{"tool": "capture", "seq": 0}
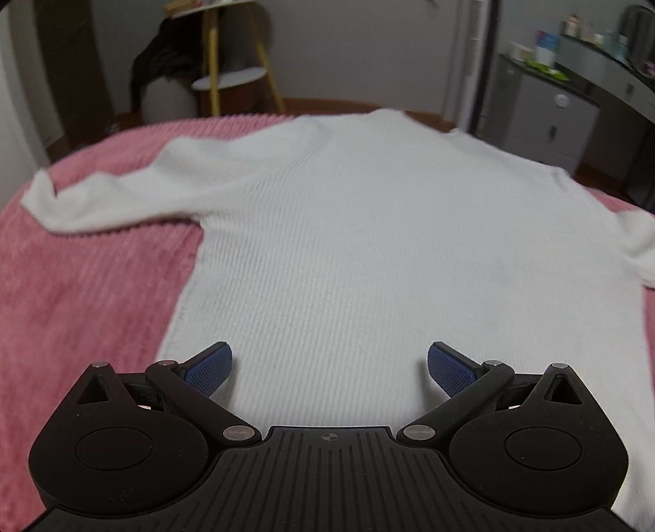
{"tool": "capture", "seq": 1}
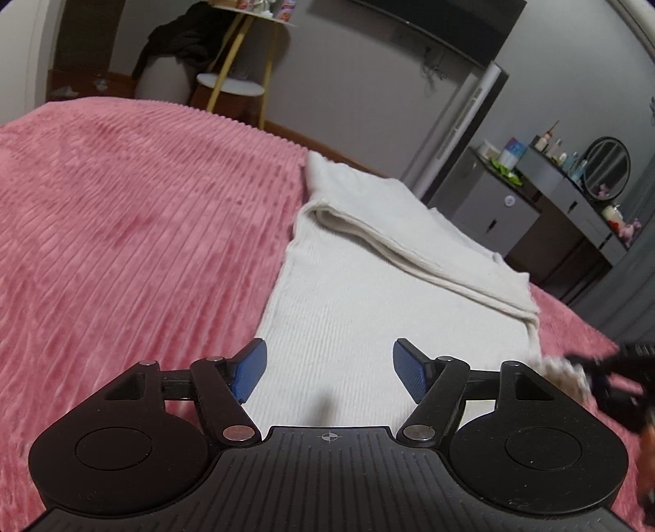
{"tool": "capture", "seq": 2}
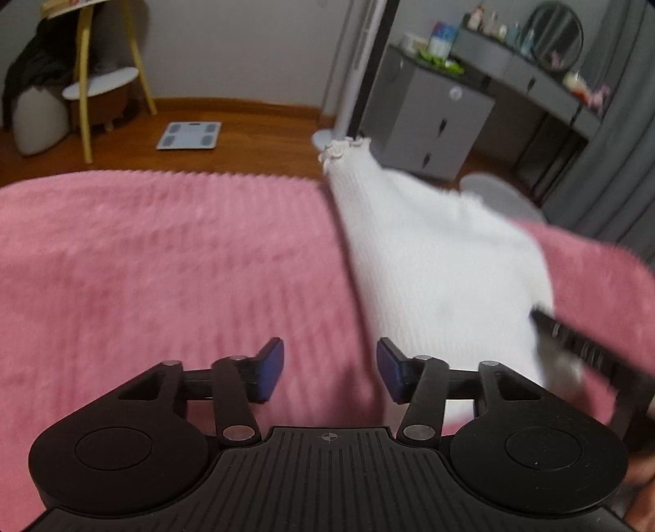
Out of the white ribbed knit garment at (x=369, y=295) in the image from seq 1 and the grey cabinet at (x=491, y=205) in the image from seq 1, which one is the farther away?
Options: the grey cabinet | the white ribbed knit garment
the grey cabinet
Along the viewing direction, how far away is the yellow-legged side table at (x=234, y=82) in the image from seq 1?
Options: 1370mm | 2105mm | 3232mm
1370mm
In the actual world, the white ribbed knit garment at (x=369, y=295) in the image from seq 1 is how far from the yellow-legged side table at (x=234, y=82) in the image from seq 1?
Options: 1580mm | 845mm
1580mm
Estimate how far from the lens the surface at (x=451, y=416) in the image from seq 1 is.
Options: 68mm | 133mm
68mm
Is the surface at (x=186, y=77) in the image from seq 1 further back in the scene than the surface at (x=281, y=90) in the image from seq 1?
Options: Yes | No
No
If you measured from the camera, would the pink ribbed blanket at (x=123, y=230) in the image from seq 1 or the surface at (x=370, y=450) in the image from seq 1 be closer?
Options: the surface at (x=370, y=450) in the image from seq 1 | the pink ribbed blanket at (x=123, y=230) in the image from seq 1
the surface at (x=370, y=450) in the image from seq 1
